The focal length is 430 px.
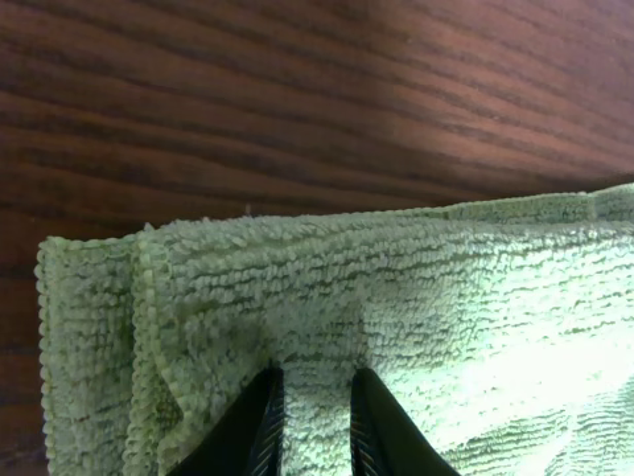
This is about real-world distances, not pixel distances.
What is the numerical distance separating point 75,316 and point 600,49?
0.17 metres

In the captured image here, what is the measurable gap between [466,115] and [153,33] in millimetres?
80

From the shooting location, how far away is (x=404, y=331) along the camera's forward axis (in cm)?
9.8

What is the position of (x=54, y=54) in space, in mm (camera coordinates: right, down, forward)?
(-42, -29, 67)

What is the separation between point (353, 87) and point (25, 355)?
8.3cm

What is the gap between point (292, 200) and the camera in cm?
9.3

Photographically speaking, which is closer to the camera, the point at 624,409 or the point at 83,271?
the point at 83,271

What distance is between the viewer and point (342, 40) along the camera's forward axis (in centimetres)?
9.2

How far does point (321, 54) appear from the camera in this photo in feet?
0.30

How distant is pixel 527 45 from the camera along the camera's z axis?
12.2 centimetres

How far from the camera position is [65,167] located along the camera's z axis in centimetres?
7.1

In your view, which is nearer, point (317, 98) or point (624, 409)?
point (317, 98)

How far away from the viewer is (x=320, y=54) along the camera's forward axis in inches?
3.55

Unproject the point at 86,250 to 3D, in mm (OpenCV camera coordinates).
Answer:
(-39, 2, 72)

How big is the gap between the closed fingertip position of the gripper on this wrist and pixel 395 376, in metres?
0.02

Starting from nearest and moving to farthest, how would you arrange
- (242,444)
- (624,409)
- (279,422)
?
1. (242,444)
2. (279,422)
3. (624,409)

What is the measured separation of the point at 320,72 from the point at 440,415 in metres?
0.09

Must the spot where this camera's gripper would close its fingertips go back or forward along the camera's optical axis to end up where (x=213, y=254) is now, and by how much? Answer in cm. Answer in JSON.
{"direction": "back", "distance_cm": 1.9}

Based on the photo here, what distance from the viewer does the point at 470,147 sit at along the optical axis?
11.8 cm

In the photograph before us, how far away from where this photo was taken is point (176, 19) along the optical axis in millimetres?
75

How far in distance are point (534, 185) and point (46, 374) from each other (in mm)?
137

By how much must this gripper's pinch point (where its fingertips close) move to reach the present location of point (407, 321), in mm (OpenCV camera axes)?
(23, -15, 3)

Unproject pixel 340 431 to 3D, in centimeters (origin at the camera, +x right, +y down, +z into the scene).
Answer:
(0.5, 4.3, 9.6)

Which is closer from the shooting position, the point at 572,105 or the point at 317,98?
the point at 317,98

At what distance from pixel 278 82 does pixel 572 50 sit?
10.2 cm

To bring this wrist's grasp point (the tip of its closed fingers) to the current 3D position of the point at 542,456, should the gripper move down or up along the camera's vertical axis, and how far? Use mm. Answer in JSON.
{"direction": "down", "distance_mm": 37}

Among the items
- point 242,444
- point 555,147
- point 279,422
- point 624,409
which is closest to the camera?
point 242,444
